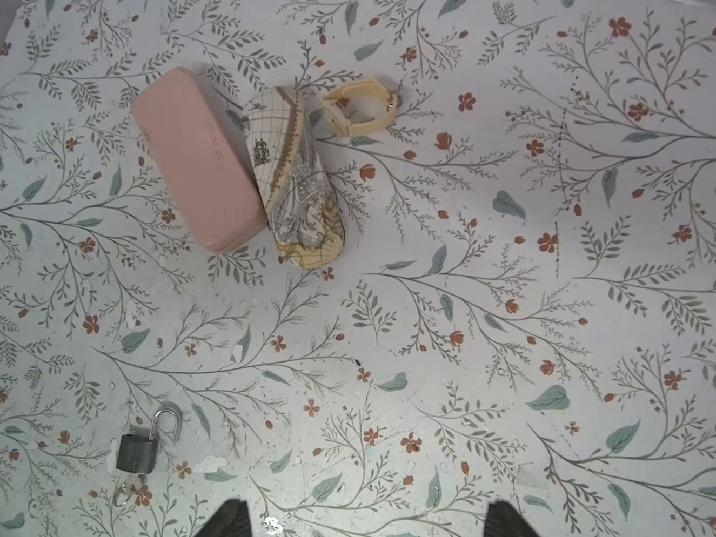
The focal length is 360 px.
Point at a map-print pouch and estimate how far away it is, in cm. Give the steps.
Pixel: (297, 180)
Edge pixels: (266, 89), (319, 268)
Size in the image = √((319 − 266)² + (268 − 89)²) = 187 px
Real size ≈ 15.9 cm
Depth = focal length × real size ÷ size in the image = 360 × 15.9 ÷ 187 = 30.6 cm
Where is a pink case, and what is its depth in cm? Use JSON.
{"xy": [195, 156], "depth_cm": 32.8}
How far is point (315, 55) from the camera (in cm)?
35.7
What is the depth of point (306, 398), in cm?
32.9
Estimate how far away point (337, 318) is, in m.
0.332
